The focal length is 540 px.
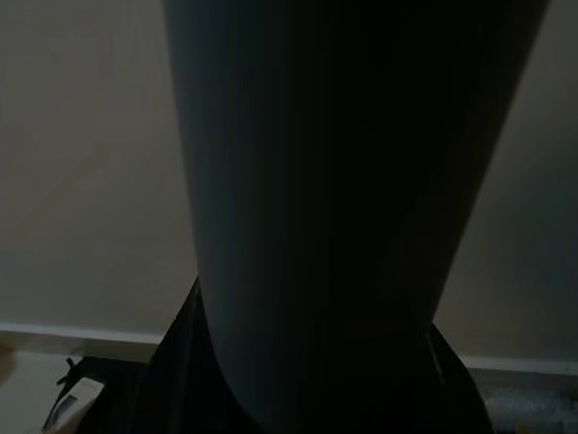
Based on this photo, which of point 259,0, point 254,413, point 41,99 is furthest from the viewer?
point 41,99

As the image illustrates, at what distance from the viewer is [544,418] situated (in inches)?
16.26

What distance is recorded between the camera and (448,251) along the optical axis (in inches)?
2.48

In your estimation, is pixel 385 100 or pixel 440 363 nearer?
pixel 385 100

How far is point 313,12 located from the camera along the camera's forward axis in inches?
1.65

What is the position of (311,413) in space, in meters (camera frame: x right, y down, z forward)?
(0.003, 0.023, 0.063)

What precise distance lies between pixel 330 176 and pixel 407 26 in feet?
0.049

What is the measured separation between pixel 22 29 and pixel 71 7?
3.8 centimetres

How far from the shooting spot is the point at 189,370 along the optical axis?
0.064m

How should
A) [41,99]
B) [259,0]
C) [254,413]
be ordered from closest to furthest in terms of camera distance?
[259,0]
[254,413]
[41,99]

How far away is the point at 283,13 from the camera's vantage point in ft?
0.140

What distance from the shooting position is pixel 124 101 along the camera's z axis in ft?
1.001

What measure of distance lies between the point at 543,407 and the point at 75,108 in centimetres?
40.6

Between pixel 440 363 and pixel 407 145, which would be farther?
pixel 440 363

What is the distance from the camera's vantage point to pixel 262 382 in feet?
0.202

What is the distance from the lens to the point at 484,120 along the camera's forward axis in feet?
0.171

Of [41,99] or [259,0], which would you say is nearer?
[259,0]

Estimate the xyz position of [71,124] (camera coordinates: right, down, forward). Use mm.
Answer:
(-137, -59, 327)

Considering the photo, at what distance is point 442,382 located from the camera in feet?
0.226

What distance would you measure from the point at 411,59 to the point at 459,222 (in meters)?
0.024

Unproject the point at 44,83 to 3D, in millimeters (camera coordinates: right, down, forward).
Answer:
(-146, -80, 307)
